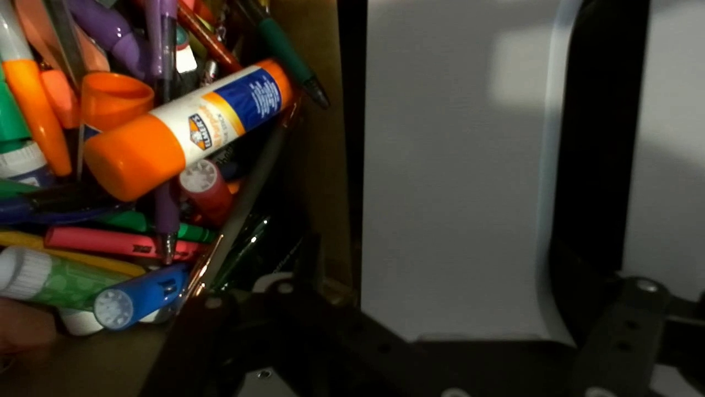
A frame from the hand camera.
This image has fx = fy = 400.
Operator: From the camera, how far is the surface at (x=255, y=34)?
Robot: 21.4cm
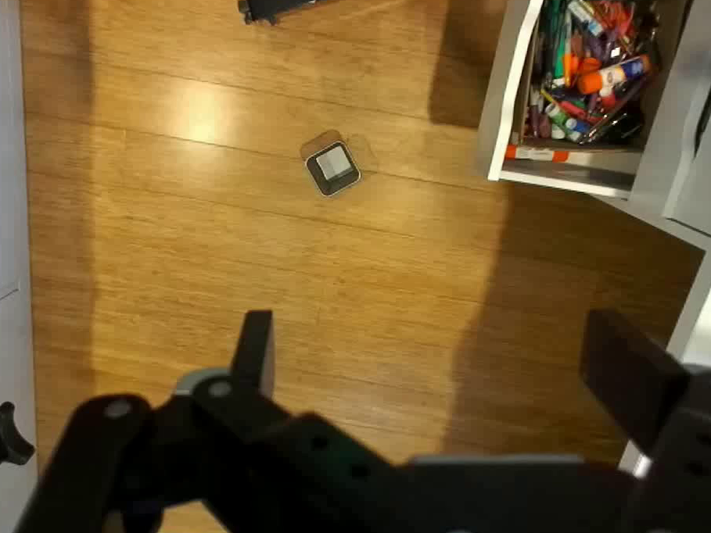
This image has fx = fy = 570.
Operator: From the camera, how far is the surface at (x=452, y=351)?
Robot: 149.3cm
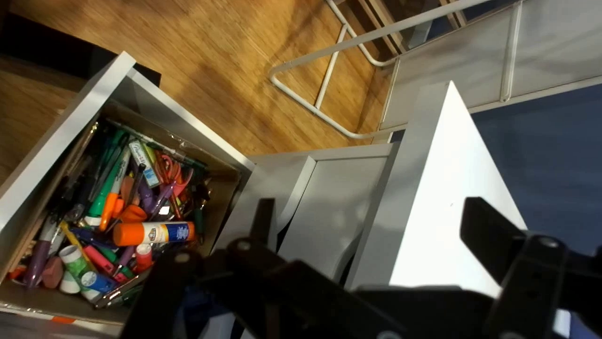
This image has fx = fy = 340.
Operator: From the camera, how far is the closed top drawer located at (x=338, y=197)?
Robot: 37.0cm
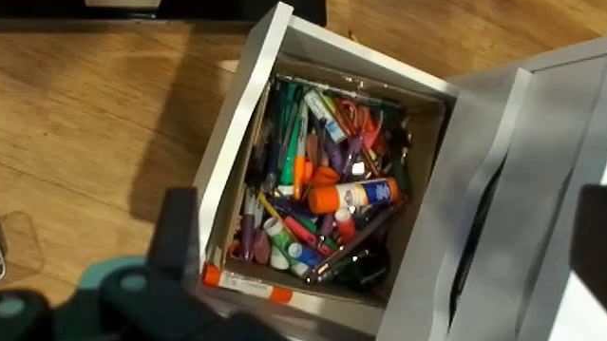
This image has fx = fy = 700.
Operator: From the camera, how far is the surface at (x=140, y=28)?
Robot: 110.9cm
